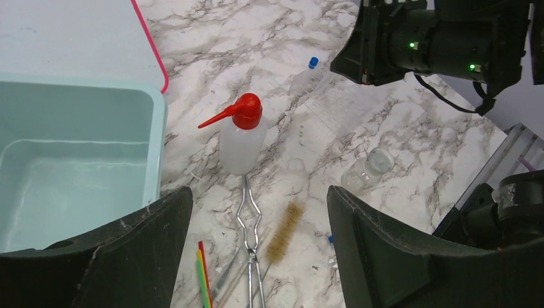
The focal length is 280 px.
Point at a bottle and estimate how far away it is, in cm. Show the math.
Pixel: (361, 176)
Endpoints: (357, 160), (377, 182)
Apparent size = √((377 - 357)² + (182 - 160)²) = 30 px
True size ≈ 4.1 cm
Distance = focal length · true size / apparent size = 280 · 4.1 / 30 = 38.3 cm
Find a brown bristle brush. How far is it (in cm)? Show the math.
Pixel: (276, 249)
Endpoints: (270, 263), (299, 202)
Apparent size = √((299 - 270)² + (263 - 202)²) = 68 px
True size ≈ 9.7 cm
Distance = focal length · true size / apparent size = 280 · 9.7 / 68 = 39.9 cm
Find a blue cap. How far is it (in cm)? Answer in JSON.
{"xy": [314, 60], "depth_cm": 44.4}
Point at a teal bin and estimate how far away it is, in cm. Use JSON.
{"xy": [82, 126], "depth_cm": 32.7}
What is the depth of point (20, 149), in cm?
34.0
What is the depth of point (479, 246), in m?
0.432
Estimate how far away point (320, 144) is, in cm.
47.8
